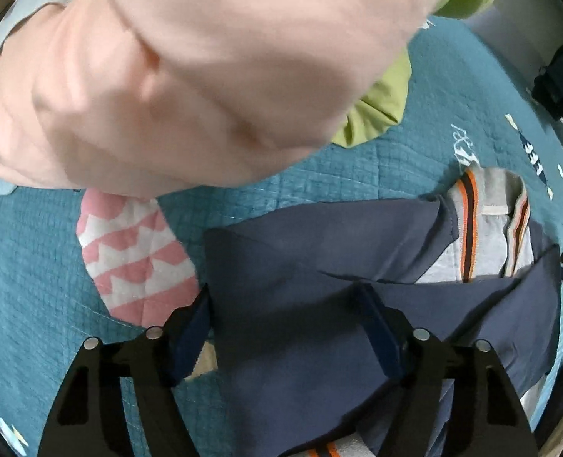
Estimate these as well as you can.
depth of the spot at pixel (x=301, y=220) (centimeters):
13
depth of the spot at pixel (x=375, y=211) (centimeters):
13
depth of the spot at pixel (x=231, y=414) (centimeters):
10
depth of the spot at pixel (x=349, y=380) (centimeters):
10
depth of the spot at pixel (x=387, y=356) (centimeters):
7
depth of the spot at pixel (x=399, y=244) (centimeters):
13
